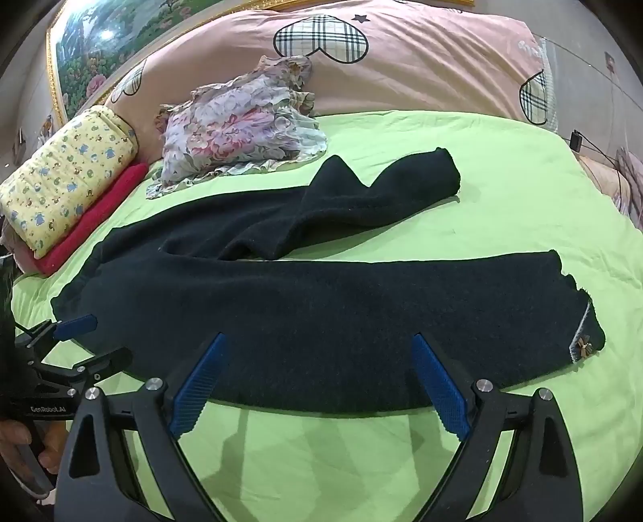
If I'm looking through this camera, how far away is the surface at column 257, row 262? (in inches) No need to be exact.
9
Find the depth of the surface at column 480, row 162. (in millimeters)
312
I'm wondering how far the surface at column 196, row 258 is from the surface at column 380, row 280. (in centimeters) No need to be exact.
20
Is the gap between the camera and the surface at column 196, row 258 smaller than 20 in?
Yes
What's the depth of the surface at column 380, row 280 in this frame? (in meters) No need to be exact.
0.18
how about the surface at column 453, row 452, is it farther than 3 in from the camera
Yes
